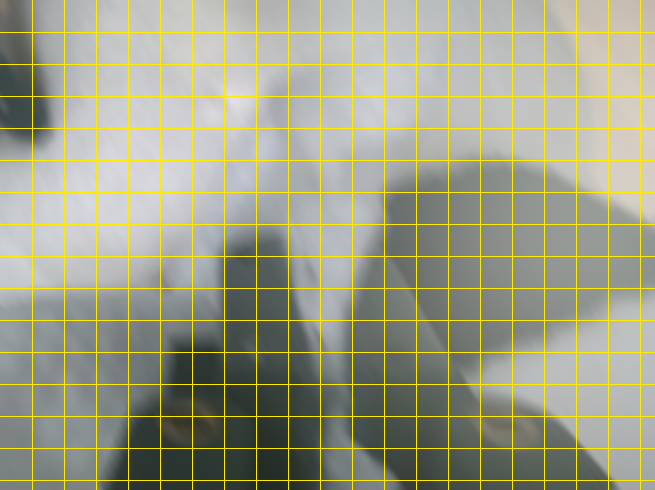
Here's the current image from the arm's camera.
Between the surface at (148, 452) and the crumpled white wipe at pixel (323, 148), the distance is 58 mm.
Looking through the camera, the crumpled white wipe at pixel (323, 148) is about 112 mm away.
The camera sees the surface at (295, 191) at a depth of 110 mm.
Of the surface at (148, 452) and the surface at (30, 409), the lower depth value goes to the surface at (148, 452).
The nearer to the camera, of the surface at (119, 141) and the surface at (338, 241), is the surface at (338, 241).
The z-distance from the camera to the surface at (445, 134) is 124 mm.
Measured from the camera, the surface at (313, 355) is 87 mm away.
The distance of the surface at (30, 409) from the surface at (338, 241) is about 44 mm.
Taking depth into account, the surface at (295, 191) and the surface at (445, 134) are 28 mm apart.
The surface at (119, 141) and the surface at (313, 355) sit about 71 mm from each other.
